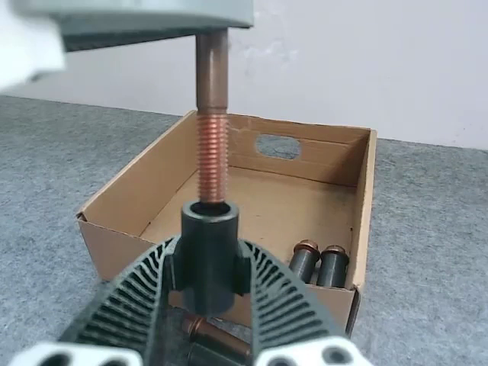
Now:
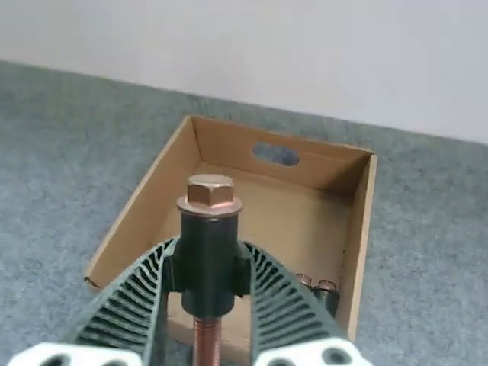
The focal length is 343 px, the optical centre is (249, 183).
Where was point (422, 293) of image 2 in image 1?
[440, 264]
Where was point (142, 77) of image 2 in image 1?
[154, 103]
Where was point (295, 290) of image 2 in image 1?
on the gripper
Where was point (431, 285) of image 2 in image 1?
[449, 258]
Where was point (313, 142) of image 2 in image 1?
[315, 122]
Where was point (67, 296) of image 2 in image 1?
[55, 268]
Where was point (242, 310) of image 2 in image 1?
hidden
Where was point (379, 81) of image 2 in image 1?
[375, 90]
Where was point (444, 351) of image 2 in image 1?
[472, 316]
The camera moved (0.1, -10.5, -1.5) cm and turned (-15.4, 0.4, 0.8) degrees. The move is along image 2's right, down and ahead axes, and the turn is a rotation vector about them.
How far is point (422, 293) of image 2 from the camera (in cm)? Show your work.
Match in image 1: (440, 264)
Lens distortion: small
Corrected for the turn = (440, 264) rotated by (15.4, -0.4, -0.8) degrees = (433, 168)
Parallax in y = 168 - 293 = -125 px
Pixels from centre = 168 - 183 = -15 px
Depth = (focal length * move down - pixels from centre * move ahead) / parallax = (343 * (-10.5) - (-15) * (-1.5)) / (-125) = (-3601.5 - 22.5) / (-125) = -3624 / (-125) = 29.0 cm
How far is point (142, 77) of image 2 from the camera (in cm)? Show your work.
Match in image 1: (154, 103)
Lens distortion: small
Corrected for the turn = (154, 103) rotated by (15.4, -0.4, -0.8) degrees = (139, -2)
Parallax in y = -2 - 77 = -79 px
Pixels from centre = -2 - 183 = -185 px
Depth = (focal length * move down - pixels from centre * move ahead) / parallax = (343 * (-10.5) - (-185) * (-1.5)) / (-79) = (-3601.5 - 277.5) / (-79) = -3879 / (-79) = 49.1 cm
